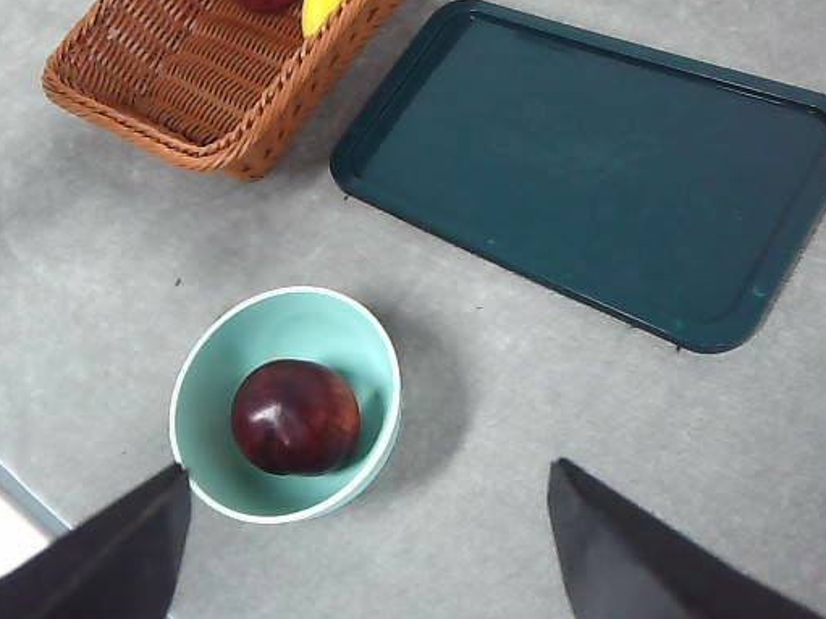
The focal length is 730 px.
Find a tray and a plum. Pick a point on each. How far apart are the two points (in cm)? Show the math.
Tray: pixel (597, 167), depth ≈ 41.8 cm
Plum: pixel (298, 417), depth ≈ 34.5 cm
Difference across the image ≈ 21.1 cm
Depth difference = 41.8 - 34.5 = 7.3 cm
Total distance = sqrt(difference across the image^2 + depth difference^2) = sqrt(21.1^2 + 7.3^2) = 22.3 cm
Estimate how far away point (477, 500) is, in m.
0.361
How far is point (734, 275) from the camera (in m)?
0.369
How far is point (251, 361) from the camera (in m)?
0.402
